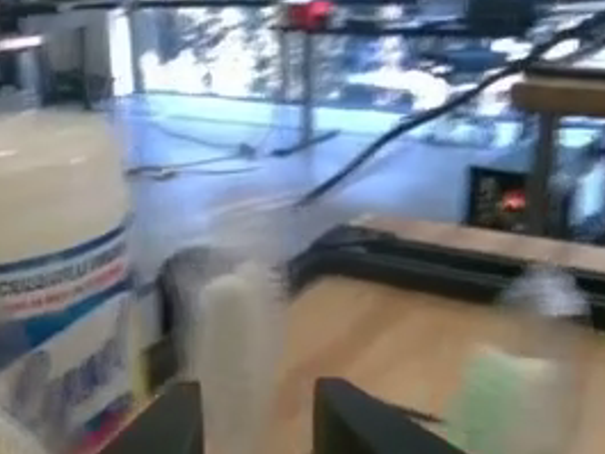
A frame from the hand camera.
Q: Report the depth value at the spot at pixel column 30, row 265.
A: Maybe 22.1 cm.
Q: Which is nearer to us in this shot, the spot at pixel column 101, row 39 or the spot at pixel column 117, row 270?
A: Looks like the spot at pixel column 117, row 270.
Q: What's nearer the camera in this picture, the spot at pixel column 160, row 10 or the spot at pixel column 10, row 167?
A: That's the spot at pixel column 10, row 167.
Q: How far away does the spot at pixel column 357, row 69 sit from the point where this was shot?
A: Around 468.7 cm.
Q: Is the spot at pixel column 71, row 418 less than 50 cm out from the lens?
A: yes
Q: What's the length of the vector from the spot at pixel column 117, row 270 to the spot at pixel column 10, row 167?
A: Estimated: 5.5 cm.
